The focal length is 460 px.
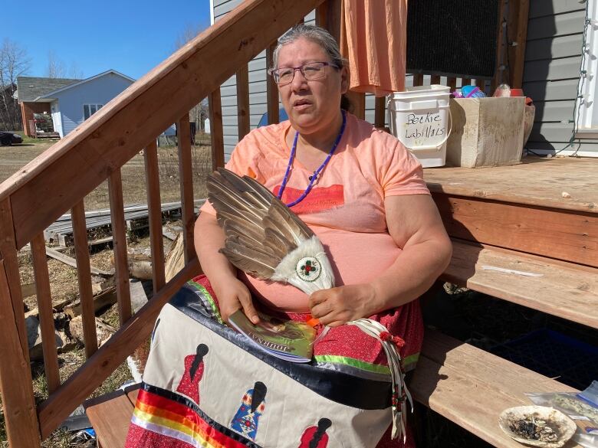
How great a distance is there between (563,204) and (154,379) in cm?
147

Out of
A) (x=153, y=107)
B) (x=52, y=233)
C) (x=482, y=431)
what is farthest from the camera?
(x=52, y=233)

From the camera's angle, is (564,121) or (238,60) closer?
(238,60)

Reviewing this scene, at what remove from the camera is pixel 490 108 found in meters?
2.69

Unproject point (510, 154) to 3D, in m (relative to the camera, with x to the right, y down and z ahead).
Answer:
(1.33, -0.44, 2.90)

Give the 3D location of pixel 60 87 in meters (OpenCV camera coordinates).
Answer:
(-18.90, -10.83, 36.81)

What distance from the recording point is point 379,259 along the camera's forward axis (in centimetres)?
154

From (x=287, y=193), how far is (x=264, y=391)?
0.73 meters

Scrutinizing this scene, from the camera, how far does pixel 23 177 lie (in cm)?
153

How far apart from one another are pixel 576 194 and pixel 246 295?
4.17ft

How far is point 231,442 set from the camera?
1.32 metres

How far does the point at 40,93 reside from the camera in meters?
39.0

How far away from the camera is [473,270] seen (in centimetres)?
173

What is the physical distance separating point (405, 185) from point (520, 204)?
0.49 metres

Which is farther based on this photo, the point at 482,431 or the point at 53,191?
the point at 53,191

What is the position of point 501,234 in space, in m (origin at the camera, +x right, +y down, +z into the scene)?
(0.81, 0.04, 1.86)

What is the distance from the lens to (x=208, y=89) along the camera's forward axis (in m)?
1.98

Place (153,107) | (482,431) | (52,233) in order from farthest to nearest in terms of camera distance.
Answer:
1. (52,233)
2. (153,107)
3. (482,431)

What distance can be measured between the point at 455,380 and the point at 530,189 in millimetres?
868

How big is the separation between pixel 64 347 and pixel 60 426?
0.96 metres

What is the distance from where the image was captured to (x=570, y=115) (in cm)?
361

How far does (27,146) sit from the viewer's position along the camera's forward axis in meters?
26.8

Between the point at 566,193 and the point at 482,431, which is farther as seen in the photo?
the point at 566,193
